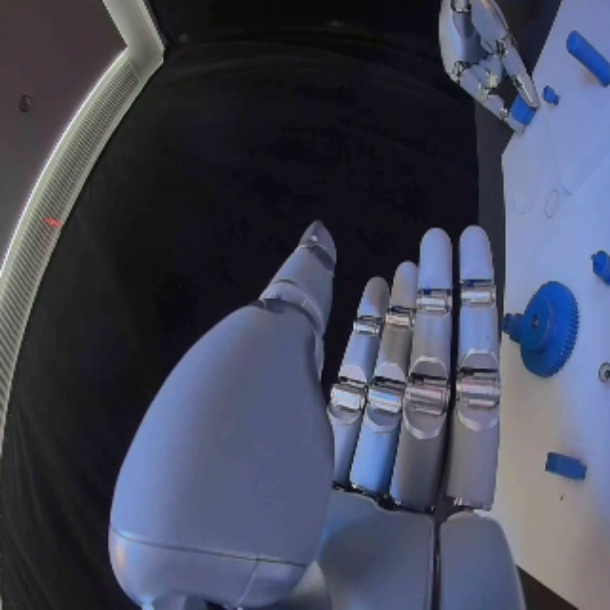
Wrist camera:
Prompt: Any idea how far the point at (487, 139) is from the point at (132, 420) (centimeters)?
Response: approximately 89 centimeters

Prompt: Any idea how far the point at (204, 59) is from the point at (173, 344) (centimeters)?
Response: approximately 116 centimeters

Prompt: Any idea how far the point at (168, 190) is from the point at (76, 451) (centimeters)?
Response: approximately 69 centimeters

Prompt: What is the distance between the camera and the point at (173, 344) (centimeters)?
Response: approximately 57 centimeters

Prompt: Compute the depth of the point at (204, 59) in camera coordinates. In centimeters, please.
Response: approximately 102 centimeters

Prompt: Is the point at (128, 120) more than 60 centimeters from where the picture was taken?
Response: yes

